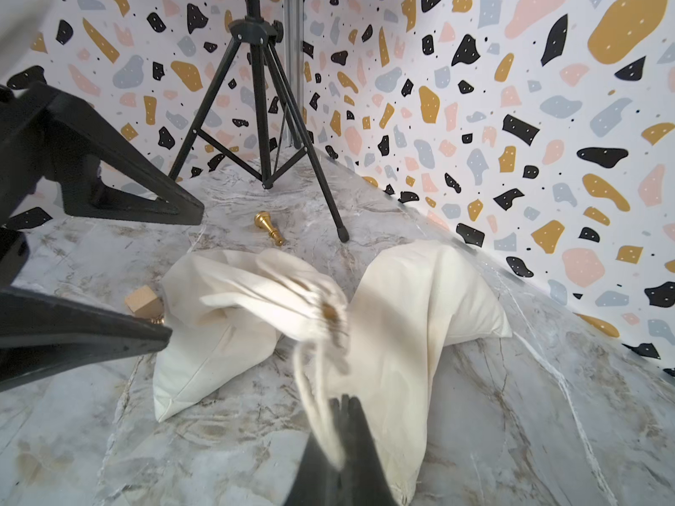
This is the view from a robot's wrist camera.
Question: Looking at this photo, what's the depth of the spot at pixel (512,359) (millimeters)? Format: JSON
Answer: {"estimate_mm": 381}

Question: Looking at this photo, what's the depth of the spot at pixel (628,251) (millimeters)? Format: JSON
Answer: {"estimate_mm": 386}

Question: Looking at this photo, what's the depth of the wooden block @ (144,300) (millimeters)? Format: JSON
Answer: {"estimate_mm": 361}

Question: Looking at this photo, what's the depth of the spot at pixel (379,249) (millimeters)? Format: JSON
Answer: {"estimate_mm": 506}

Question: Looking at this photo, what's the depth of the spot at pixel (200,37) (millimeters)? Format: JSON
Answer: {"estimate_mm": 553}

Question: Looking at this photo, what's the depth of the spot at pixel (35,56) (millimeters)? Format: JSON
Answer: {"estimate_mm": 425}

